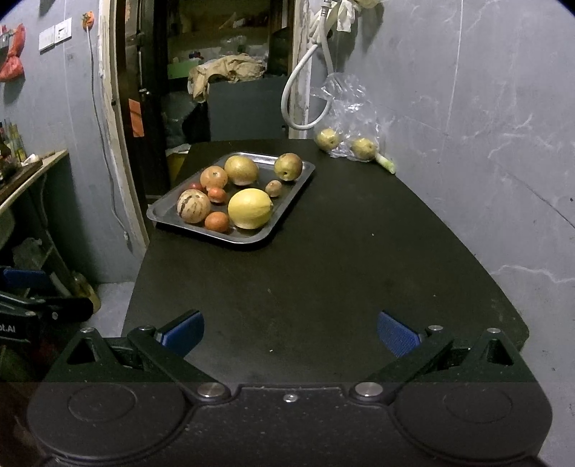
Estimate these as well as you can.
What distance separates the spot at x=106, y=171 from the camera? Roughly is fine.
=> 87 centimetres.
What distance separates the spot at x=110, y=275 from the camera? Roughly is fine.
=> 119 centimetres.
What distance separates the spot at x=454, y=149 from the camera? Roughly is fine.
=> 37 centimetres.
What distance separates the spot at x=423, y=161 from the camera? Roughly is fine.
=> 47 centimetres.
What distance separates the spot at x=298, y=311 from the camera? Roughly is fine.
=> 27 centimetres.
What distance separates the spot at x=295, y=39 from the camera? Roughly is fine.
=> 76 centimetres.
